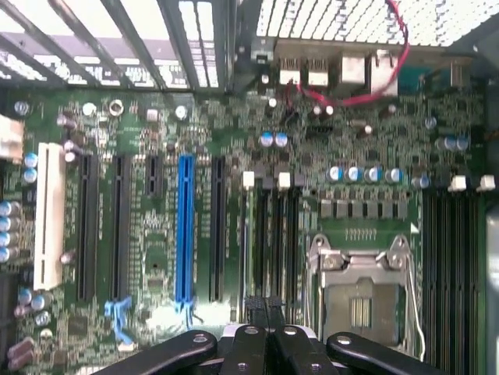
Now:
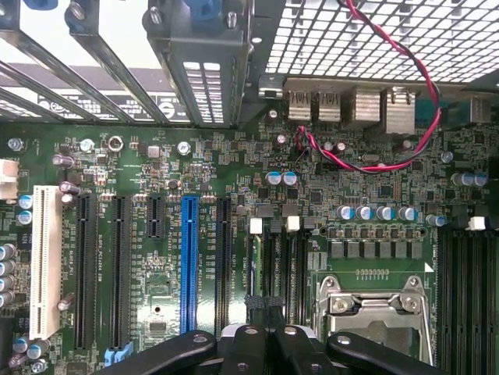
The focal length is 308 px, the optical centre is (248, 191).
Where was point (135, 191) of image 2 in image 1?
[134, 153]
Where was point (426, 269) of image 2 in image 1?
[412, 230]
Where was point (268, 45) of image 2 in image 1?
[258, 2]
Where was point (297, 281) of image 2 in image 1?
[288, 241]
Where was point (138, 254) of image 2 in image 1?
[137, 212]
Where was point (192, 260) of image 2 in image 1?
[188, 218]
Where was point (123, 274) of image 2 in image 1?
[122, 231]
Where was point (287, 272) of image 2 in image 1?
[279, 231]
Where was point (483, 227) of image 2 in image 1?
[464, 187]
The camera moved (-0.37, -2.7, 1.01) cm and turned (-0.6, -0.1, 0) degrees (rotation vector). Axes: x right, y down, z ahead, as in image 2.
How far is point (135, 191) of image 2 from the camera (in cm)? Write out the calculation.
Same point in image 1: (134, 153)
Lens distortion: small
With the camera's turn undone = (134, 153) rotated by (0.6, 0.1, 0) degrees = (134, 150)
Disparity in y = 150 - 191 = -41 px
Pixels from centre = 150 - 191 = -41 px
Depth = (focal length × move down - pixels from centre × move ahead) / disparity = (308 × (-2.7) - (-41) × 1.01) / (-41) = (-831.6 - (-41.41)) / (-41) = -790.19 / (-41) = 19.3 cm
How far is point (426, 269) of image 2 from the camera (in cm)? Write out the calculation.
Same point in image 1: (412, 230)
Lens distortion: small
With the camera's turn undone = (412, 230) rotated by (0.6, 0.1, 0) degrees = (412, 227)
Disparity in y = 227 - 269 = -42 px
Pixels from centre = 227 - 191 = 36 px
Depth = (focal length × move down - pixels from centre × move ahead) / disparity = (308 × (-2.7) - 36 × 1.01) / (-42) = (-831.6 - 36.36) / (-42) = -867.96 / (-42) = 20.7 cm
